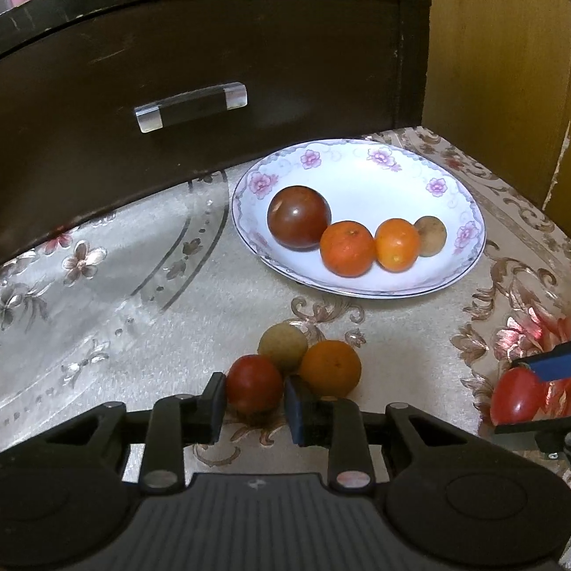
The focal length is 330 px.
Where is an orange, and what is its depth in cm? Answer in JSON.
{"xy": [347, 245], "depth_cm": 18.3}
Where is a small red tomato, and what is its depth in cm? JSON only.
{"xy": [254, 382], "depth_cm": 14.1}
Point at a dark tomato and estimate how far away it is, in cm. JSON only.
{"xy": [298, 213], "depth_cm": 19.3}
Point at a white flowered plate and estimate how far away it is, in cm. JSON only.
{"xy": [369, 183], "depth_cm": 25.2}
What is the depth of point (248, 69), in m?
0.220
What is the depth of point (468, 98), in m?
0.556
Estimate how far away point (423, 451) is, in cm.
6.4
